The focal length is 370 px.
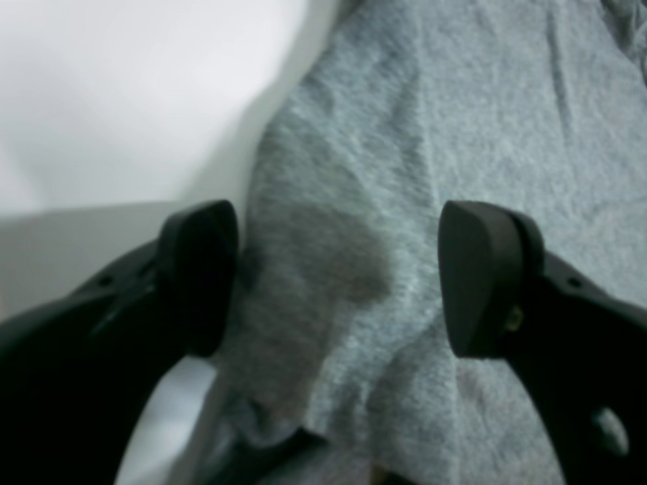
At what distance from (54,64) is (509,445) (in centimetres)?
20.6

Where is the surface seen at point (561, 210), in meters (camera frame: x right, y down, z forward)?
(0.124, -0.017, 0.182)

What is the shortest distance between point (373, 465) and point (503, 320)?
0.07 metres

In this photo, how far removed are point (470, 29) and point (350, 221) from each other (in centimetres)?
13.1

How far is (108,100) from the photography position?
0.11 metres

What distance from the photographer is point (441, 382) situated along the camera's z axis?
12.4cm

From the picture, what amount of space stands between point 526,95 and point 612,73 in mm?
103

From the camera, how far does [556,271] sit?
0.07 metres

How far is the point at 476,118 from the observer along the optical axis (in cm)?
17.5

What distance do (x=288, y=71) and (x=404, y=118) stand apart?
0.149 feet

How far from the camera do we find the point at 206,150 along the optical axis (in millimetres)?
119

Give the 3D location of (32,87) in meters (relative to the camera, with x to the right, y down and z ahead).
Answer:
(-0.075, -0.040, 0.100)

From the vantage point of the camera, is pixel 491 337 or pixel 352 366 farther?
pixel 352 366

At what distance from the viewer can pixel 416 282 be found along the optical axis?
0.412 ft

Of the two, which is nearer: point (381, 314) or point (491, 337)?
point (491, 337)

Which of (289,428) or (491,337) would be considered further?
(289,428)

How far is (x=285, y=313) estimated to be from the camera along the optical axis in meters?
0.11

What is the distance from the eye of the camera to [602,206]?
0.20 meters

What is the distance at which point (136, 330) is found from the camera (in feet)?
0.23

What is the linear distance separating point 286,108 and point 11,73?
74mm

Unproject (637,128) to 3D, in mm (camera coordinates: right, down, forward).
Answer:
(227, -82, 248)
